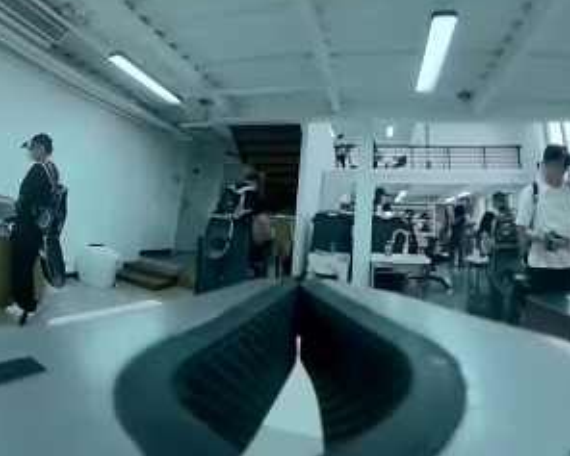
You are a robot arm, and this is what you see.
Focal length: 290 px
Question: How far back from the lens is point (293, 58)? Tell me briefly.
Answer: From where the picture was taken, point (293, 58) is about 2.81 m away.

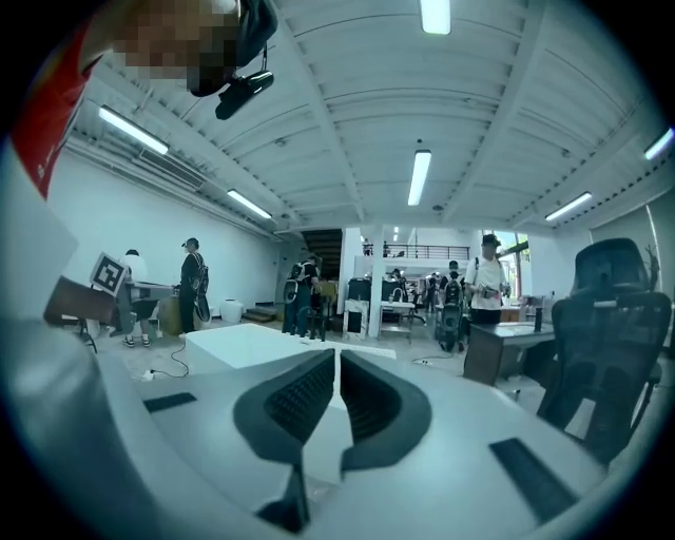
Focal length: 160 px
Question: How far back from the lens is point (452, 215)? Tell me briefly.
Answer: From where the picture was taken, point (452, 215) is about 3.17 m away.

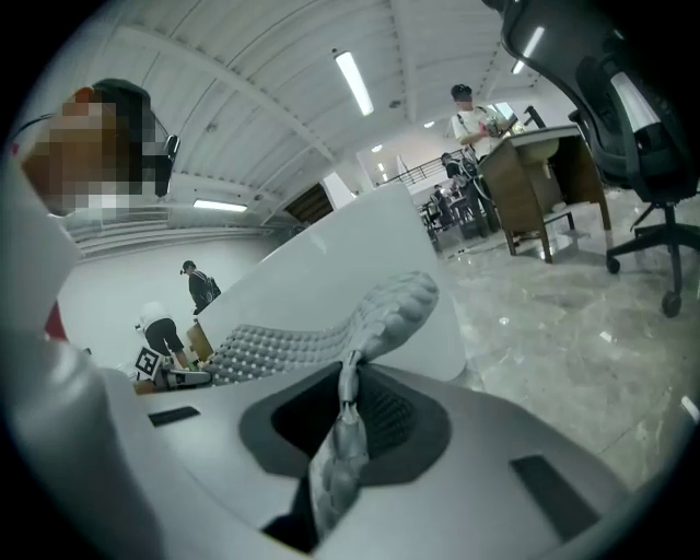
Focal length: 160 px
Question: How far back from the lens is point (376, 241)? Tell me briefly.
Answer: From where the picture was taken, point (376, 241) is about 0.39 m away.

